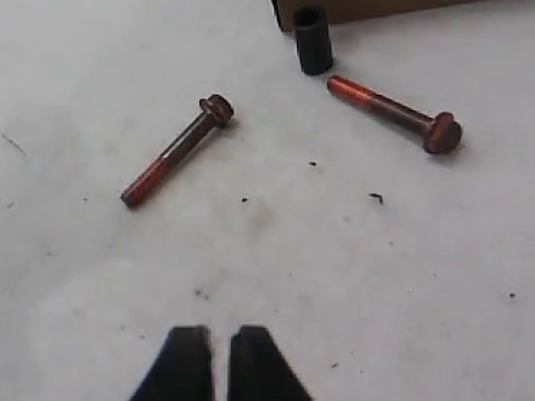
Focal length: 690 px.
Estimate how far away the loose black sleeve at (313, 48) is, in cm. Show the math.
True size ≈ 3.7 cm
Edge pixels: (308, 5), (317, 75)
Apparent size = √((317 - 308)² + (75 - 5)²) = 71 px
Depth = focal length · true size / apparent size = 690 · 3.7 / 71 = 36.0 cm
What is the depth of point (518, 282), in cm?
28.0
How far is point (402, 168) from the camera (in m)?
0.33
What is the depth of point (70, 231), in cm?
35.2
